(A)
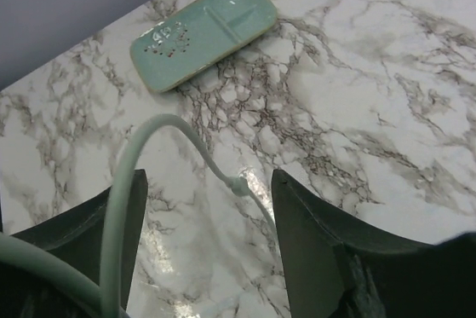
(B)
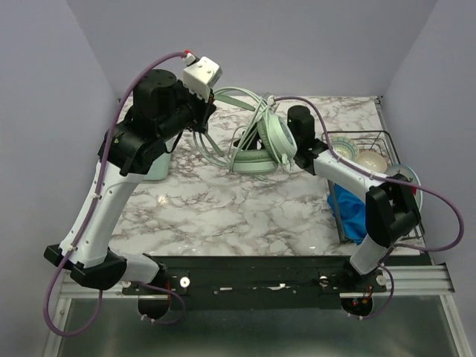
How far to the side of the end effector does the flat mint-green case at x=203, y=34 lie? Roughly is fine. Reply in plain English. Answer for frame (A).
My estimate is 2 centimetres to the left.
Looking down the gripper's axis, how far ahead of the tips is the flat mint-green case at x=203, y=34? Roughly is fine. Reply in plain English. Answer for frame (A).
Close to 37 centimetres.
